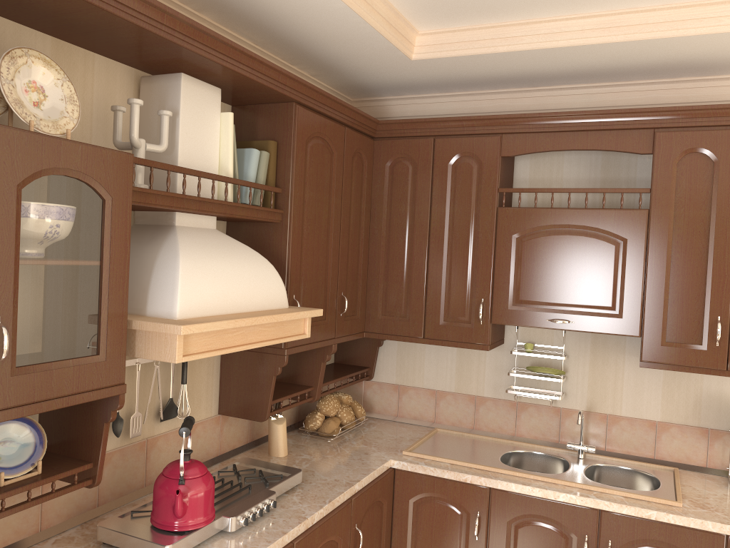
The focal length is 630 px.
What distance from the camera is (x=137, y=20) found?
1612 mm

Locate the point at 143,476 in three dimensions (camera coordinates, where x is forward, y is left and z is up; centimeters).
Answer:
(215, 75, -69)

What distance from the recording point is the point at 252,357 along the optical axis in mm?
2445

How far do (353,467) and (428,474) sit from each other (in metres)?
0.31

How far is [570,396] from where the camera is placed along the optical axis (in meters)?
2.92

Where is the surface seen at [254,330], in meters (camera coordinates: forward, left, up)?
(1.99, 0.35, -0.18)

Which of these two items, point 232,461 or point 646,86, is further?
point 646,86

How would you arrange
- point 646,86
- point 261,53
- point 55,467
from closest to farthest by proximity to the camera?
point 55,467, point 261,53, point 646,86

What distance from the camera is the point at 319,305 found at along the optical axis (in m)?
2.61

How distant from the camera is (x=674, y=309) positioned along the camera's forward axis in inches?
97.4

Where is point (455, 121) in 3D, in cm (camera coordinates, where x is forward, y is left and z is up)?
(280, -40, 68)

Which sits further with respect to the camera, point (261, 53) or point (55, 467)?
point (261, 53)

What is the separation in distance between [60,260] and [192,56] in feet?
2.47

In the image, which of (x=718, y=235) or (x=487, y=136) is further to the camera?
(x=487, y=136)

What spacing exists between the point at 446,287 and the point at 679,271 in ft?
3.11

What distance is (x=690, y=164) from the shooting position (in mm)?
2447

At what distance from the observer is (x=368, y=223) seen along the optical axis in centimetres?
298

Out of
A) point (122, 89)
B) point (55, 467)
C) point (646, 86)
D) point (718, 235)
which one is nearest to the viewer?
point (55, 467)

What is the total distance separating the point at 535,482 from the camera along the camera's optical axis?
2.45 metres

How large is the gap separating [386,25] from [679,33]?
103 cm

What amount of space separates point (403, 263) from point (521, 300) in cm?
56

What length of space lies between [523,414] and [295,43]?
195 centimetres

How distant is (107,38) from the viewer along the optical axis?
5.69 feet
